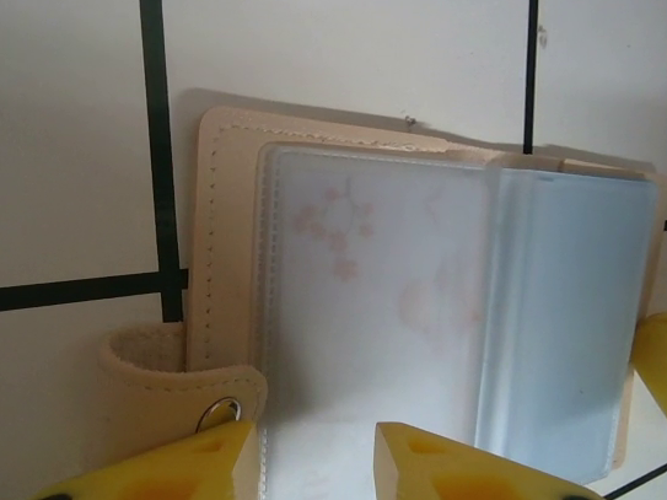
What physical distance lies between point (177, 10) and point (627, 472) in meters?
0.213

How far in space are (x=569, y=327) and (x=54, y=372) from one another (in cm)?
13.1

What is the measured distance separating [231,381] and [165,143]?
0.150 feet

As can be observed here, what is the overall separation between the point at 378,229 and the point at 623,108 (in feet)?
0.346

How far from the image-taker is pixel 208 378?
3.42 inches

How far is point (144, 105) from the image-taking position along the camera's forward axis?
8.6 centimetres

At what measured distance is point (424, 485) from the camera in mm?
67

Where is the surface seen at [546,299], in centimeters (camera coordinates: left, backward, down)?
(-5.8, -13.5, 1.3)

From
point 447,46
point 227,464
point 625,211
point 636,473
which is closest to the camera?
point 227,464

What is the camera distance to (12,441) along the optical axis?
3.15 inches

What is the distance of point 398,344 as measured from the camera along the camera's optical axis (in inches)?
4.35

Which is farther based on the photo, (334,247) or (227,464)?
(334,247)

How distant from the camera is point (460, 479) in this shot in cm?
7.0

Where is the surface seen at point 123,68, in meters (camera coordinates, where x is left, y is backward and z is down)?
(0.037, -0.084, -0.032)

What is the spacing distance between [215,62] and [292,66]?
0.016 m

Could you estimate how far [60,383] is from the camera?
0.273ft

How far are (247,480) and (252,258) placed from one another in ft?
0.131

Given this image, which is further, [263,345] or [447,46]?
[447,46]

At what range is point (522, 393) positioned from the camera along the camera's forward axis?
135mm

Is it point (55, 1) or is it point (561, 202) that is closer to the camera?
point (55, 1)

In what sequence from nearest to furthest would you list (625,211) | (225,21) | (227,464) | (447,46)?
(227,464) < (225,21) < (447,46) < (625,211)

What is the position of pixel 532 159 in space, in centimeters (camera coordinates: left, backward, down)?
(-5.5, -13.7, -2.5)

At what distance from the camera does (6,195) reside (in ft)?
0.251
